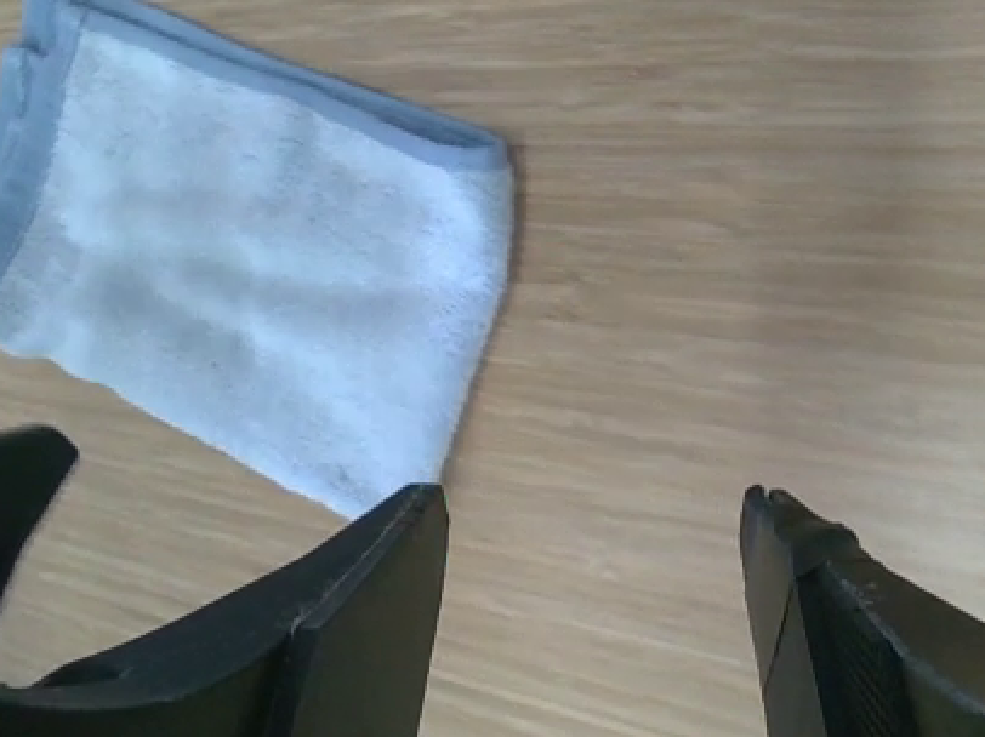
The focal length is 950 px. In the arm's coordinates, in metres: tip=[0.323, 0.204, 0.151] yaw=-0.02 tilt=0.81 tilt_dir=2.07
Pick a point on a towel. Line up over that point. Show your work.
Towel: at (251, 241)
Where the gripper would land: (824, 376)
Error right in the picture ≈ -0.214 m
Error up in the picture ≈ 0.034 m
Picture right, in the arm's axes = (cos(yaw), sin(yaw)) = (cos(-0.02), sin(-0.02)) = (1.000, -0.020)
Picture up, in the arm's axes = (-sin(yaw), cos(yaw)) = (0.020, 1.000)
Move = error right · picture right + error up · picture up = -0.214 · (1.000, -0.020) + 0.034 · (0.020, 1.000) = (-0.213, 0.038) m
Goal = tip + move = (0.323, 0.204) + (-0.213, 0.038) = (0.110, 0.242) m
Distance to move = √((-0.213)² + 0.038²) = 0.216 m
Lined up already (within 0.02 m)? 0.216 ≥ 0.02, so no
